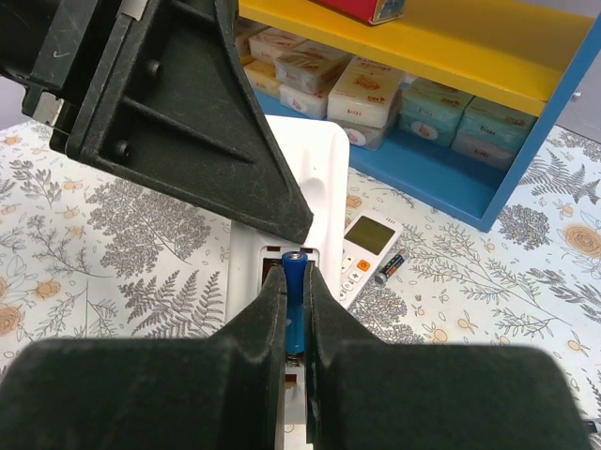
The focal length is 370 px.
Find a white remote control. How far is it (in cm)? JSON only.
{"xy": [372, 233], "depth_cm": 34.4}
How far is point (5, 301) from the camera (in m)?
0.319
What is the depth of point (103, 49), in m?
0.120
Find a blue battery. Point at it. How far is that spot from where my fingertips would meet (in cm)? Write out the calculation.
Where the fingertips would meet: pixel (297, 276), depth ≈ 14.9 cm
Blue battery: pixel (293, 260), depth ≈ 14.0 cm
Ahead = object depth - fingertip depth = 14.0 - 14.9 = -0.9 cm
Right of the fingertips ≈ -0.1 cm
Down from the fingertips ≈ -0.7 cm
Total distance = sqrt(ahead^2 + right^2 + down^2) = sqrt((-0.9)^2 + (-0.1)^2 + (-0.7)^2) = 1.1 cm
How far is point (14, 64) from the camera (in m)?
0.127
